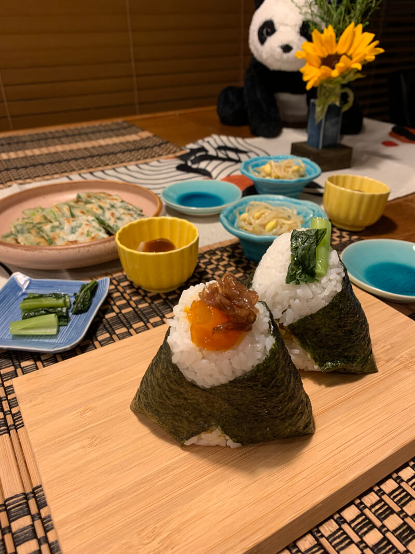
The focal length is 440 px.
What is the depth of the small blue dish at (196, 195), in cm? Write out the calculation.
Opposite edges: (161, 197), (241, 197)
Actual size ≈ 10.1 cm
Apparent size = 241 - 161 = 80 px
Distance = focal length · actual size / apparent size = 440 · 10.1 / 80 = 55.5 cm
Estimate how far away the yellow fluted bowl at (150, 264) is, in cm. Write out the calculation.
Opposite edges: (117, 251), (198, 251)
Actual size ≈ 7.1 cm
Apparent size = 198 - 117 = 81 px
Distance = focal length · actual size / apparent size = 440 · 7.1 / 81 = 38.6 cm
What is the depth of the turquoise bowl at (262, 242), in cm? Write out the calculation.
Opposite edges: (244, 254), (319, 205)
Actual size ≈ 9.1 cm
Apparent size = √((319 - 244)² + (254 - 205)²) = 90 px
Distance = focal length · actual size / apparent size = 440 · 9.1 / 90 = 44.5 cm
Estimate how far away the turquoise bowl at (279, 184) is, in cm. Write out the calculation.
Opposite edges: (241, 164), (321, 174)
Actual size ≈ 9.8 cm
Apparent size = √((321 - 241)² + (174 - 164)²) = 81 px
Distance = focal length · actual size / apparent size = 440 · 9.8 / 81 = 53.2 cm
